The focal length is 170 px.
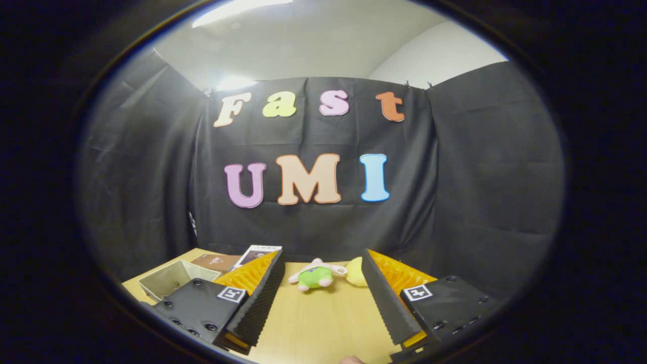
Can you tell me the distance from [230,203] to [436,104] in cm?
165.5

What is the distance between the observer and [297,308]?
40.6 centimetres

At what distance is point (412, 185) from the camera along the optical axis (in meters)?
0.906

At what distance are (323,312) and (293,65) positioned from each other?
265.1 cm

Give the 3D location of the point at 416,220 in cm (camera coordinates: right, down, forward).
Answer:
(55.4, 22.8, 92.1)

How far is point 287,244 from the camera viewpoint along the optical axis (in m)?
0.948

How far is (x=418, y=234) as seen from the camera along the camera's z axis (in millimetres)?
928

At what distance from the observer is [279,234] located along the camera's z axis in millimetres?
950

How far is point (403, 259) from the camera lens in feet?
2.995

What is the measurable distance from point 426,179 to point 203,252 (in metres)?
1.513

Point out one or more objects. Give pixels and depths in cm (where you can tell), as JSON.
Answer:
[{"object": "light wooden table", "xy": [323, 324]}, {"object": "small plush toy", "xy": [316, 275], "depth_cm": 52.0}, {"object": "person", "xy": [352, 359]}, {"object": "grey open-topped tray", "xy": [172, 279]}]

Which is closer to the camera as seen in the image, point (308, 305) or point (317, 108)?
point (308, 305)

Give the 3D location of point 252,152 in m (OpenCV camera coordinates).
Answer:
(-0.485, -0.262, 0.966)

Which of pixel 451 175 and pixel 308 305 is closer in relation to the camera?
pixel 308 305

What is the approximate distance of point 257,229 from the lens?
0.947m

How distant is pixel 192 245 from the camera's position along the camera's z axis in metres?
0.819

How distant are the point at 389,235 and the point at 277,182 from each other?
765 millimetres
